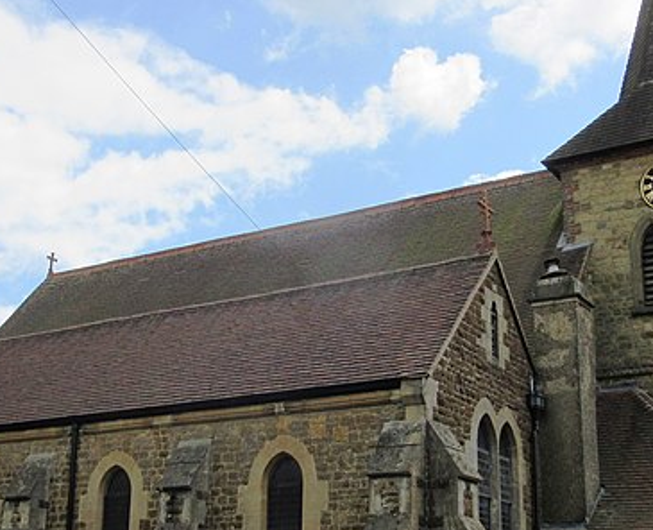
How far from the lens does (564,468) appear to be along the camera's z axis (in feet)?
66.1

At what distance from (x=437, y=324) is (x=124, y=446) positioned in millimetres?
6228

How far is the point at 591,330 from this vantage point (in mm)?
22321

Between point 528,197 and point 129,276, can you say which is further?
point 129,276

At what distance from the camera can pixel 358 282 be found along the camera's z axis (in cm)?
2140

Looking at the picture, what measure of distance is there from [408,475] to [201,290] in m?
14.9

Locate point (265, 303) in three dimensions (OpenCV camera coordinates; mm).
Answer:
(-1263, 803, 22413)

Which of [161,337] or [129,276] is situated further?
[129,276]

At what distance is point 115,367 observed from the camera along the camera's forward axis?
22.2 m

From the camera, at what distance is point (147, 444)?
63.6 ft

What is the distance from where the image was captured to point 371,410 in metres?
17.0

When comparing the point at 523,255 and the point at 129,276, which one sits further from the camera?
the point at 129,276

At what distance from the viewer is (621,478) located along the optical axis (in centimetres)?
2044

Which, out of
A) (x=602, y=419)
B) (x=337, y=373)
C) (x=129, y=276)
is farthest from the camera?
(x=129, y=276)

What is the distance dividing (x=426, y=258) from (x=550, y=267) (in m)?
4.34

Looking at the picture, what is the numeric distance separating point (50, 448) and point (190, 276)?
426 inches

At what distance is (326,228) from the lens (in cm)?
3042

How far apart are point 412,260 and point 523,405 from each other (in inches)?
267

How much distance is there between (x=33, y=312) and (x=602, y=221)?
59.8 ft

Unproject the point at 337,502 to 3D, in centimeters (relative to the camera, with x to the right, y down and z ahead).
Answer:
(17, 371, 1687)

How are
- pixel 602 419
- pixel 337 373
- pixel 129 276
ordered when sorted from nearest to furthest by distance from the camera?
pixel 337 373 < pixel 602 419 < pixel 129 276

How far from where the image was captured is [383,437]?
645 inches

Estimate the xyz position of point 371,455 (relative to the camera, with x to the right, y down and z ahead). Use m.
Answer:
(0.68, 2.91, 16.49)
